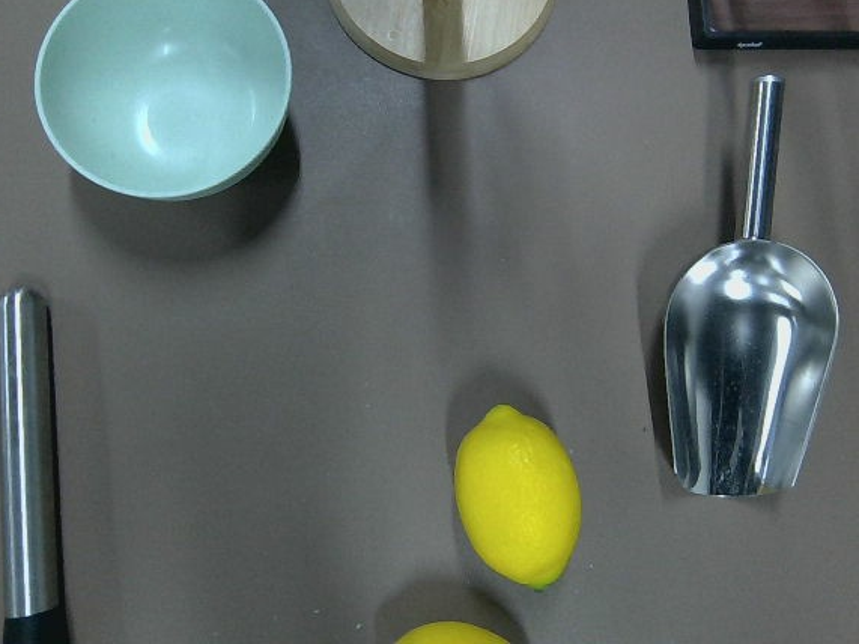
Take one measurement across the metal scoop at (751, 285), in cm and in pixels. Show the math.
True span ≈ 22.3 cm
Edges: (751, 101), (751, 494)
Span in the image = 494 − 101 = 393 px
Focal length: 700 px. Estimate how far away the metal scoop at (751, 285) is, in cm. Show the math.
Distance = focal length × true span ÷ span in the image = 700 × 22.3 ÷ 393 = 39.7 cm
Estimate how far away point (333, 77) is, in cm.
43.6
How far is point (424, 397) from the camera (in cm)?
40.6
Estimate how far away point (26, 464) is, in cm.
36.8
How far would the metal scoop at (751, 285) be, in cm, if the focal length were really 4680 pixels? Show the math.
Distance = focal length × true span ÷ span in the image = 4680 × 22.3 ÷ 393 = 265.6 cm
